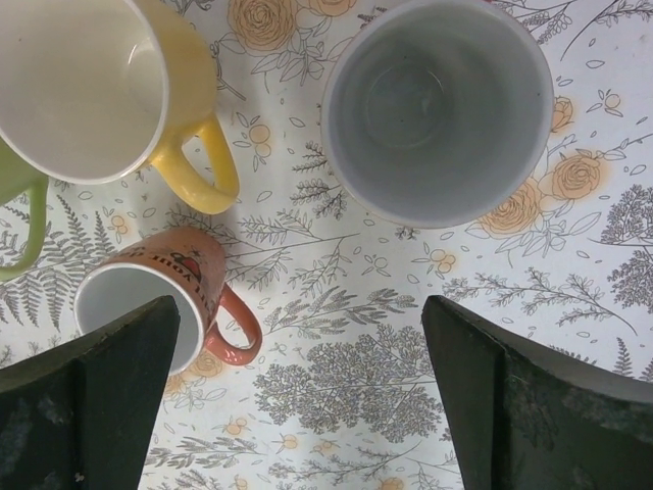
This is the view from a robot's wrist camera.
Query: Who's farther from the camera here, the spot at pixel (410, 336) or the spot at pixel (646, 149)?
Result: spot at pixel (410, 336)
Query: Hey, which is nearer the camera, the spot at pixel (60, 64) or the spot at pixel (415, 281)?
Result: spot at pixel (60, 64)
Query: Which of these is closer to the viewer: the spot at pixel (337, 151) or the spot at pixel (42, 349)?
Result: spot at pixel (337, 151)
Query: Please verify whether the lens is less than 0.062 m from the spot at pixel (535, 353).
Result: No
